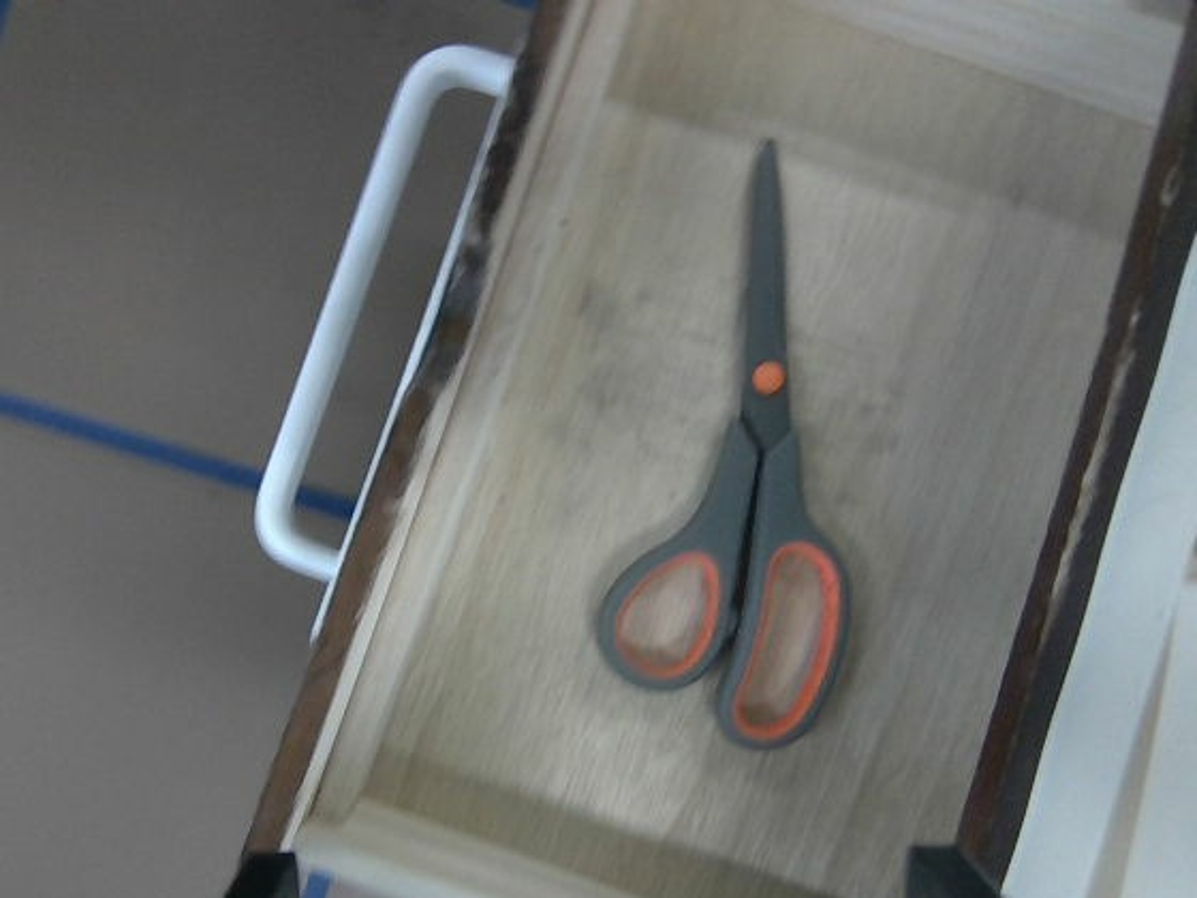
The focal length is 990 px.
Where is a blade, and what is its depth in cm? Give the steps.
Pixel: (766, 311)
Opposite edges: (765, 142), (765, 447)
Span in pixels = 447 - 142 = 305 px
True span: about 10.1 cm
Depth = focal length * true span / span in pixels = 990 * 10.1 / 305 = 32.8 cm
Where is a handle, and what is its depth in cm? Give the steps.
Pixel: (796, 604)
Opposite edges: (746, 585), (846, 605)
Span in pixels = sqrt((846 - 746)^2 + (605 - 585)^2) = 102 px
True span: about 3.3 cm
Depth = focal length * true span / span in pixels = 990 * 3.3 / 102 = 32.0 cm
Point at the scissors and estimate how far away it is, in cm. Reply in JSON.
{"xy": [753, 578], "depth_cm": 31.2}
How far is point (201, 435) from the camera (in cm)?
45.6
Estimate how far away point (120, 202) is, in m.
0.453
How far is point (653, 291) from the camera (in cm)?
32.1
